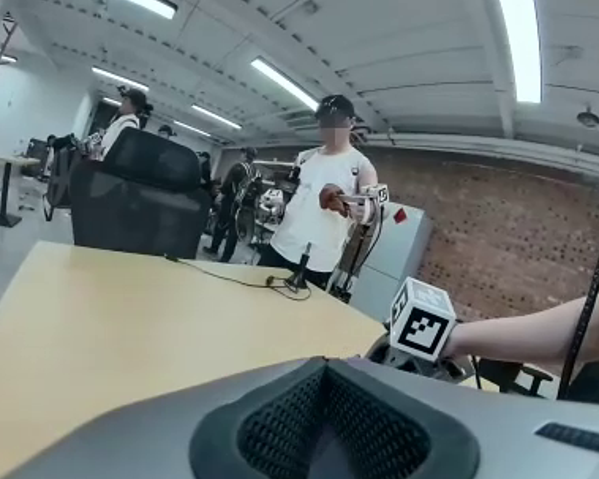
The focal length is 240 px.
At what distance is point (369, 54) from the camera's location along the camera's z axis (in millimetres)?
2139

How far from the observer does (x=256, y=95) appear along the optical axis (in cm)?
399.5

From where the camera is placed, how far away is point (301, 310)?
73.7 cm

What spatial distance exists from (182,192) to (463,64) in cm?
262.1

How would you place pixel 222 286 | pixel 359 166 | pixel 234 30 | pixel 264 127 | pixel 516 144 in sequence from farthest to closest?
pixel 264 127 → pixel 234 30 → pixel 516 144 → pixel 359 166 → pixel 222 286

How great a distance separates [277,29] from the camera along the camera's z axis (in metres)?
2.09

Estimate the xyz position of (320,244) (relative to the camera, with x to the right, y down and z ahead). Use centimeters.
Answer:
(9.0, 2.1, 104.6)

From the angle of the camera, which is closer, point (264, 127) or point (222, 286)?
point (222, 286)

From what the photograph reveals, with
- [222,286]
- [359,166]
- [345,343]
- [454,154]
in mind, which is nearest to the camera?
[345,343]

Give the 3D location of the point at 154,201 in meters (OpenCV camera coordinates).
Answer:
(-0.520, -0.136, 0.787)

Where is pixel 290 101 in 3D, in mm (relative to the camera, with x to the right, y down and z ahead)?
(-199, -2442, 3911)

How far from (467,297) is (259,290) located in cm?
273.6

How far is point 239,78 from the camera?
3.52m

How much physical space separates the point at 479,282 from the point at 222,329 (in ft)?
9.72

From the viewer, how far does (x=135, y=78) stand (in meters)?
3.94

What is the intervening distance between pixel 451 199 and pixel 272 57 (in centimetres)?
291.3

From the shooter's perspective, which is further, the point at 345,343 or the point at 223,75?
the point at 223,75

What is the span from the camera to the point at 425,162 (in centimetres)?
307.8

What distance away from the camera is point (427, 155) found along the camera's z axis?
10.100ft

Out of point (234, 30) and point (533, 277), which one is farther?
point (234, 30)

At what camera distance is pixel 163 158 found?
784 millimetres

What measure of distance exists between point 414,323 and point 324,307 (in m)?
0.59

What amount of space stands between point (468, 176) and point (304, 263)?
9.490ft
